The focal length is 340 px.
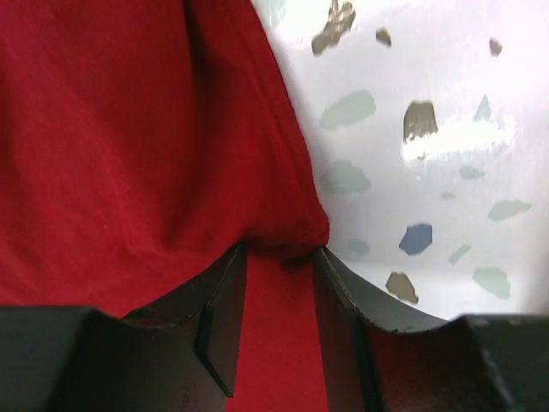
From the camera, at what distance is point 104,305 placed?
0.587 ft

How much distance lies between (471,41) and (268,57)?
66 mm

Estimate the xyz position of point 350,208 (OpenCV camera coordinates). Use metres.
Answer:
(0.029, -0.001, 0.140)

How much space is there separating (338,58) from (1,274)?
20.2 cm

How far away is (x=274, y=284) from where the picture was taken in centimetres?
15.9

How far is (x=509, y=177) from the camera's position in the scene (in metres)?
0.12

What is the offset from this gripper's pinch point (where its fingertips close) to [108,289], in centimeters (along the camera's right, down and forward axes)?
(-8.8, 2.3, 2.4)

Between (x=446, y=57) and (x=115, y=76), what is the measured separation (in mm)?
113

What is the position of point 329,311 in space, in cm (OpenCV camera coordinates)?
(1.4, 2.9, 9.7)

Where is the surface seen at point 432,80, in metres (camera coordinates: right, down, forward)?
(0.051, -0.044, 0.113)

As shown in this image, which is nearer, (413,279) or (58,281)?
(413,279)

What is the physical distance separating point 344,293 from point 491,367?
0.06 m

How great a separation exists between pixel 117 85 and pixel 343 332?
11.1 cm

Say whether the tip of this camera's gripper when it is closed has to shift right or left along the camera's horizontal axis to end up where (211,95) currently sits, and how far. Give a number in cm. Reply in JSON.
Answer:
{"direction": "left", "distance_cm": 2.5}

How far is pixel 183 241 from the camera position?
0.15m

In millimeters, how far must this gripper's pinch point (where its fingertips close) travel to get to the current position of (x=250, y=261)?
14

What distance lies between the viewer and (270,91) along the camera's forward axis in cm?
12.2

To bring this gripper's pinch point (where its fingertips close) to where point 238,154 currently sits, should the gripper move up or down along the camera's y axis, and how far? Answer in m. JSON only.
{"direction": "up", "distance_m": 0.040}

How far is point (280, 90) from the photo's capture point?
12.2cm

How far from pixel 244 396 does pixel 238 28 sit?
0.18 meters

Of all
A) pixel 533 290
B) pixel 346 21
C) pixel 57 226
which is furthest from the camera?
pixel 57 226

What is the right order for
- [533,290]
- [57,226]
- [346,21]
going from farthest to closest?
[57,226] > [533,290] > [346,21]

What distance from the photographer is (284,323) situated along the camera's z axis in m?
0.17

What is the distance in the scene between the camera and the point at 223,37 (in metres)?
0.12

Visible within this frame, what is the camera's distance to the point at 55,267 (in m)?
0.17

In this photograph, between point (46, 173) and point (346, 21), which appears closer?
point (346, 21)

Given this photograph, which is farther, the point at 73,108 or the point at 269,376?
the point at 269,376
